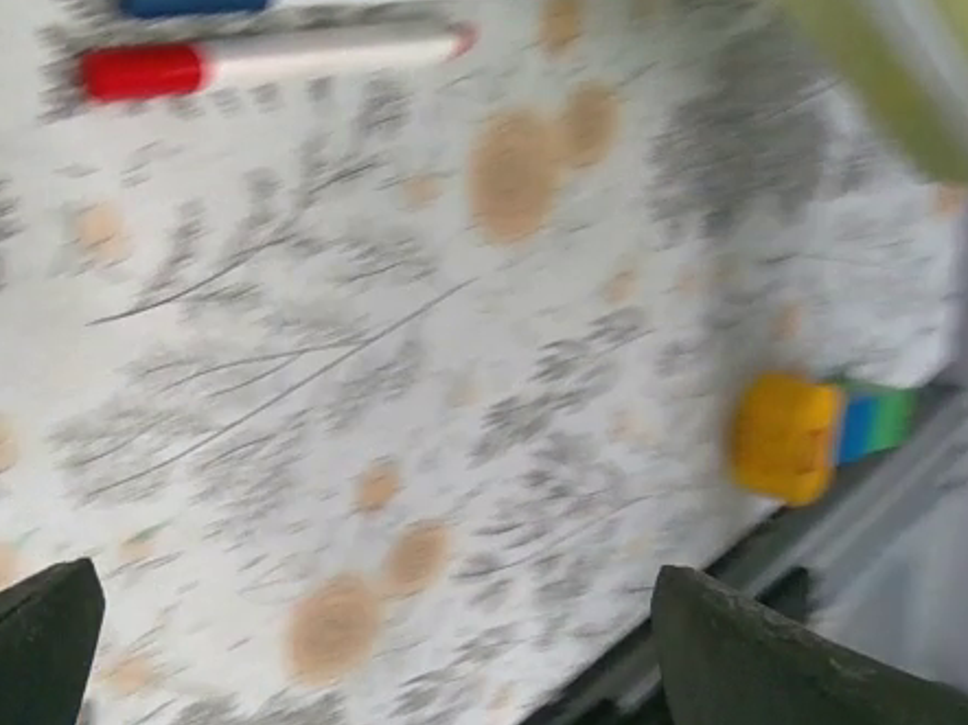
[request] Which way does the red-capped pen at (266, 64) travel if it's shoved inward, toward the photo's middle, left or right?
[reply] right
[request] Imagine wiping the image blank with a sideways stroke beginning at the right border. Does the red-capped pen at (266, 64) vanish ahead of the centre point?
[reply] no
